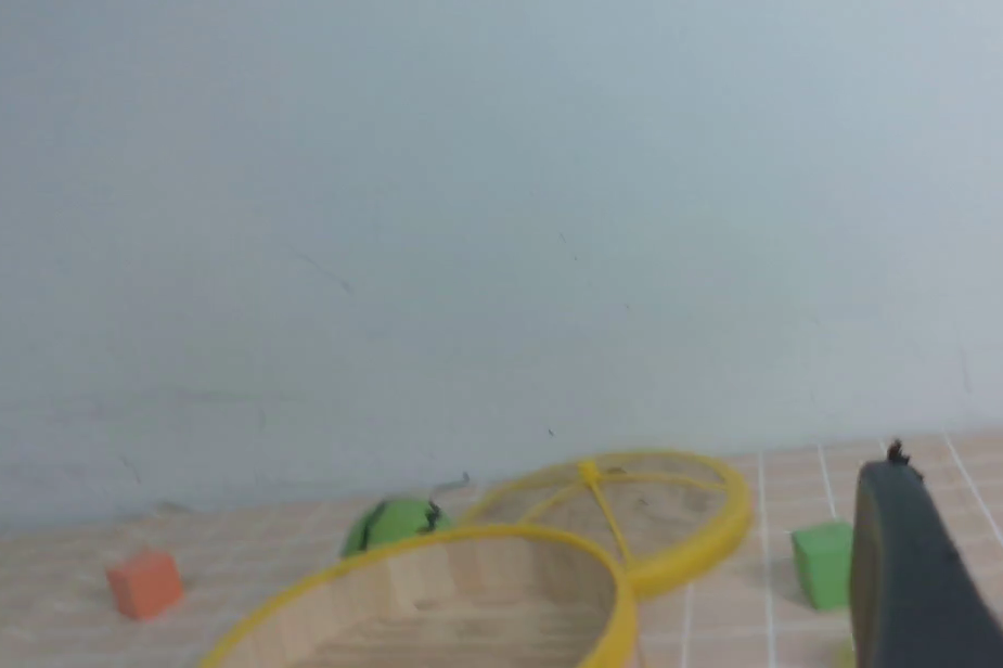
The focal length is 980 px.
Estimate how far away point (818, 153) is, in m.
0.742
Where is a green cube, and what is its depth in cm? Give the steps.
Pixel: (821, 541)
Edge pixels: (821, 525), (829, 608)
Size in the image = √((829 - 821)² + (608 - 525)²) = 83 px
Physical size ≈ 4.7 cm
Depth = focal length × physical size / size in the image = 980 × 4.7 / 83 = 55.5 cm
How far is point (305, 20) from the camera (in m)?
0.762
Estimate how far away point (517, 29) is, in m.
0.744
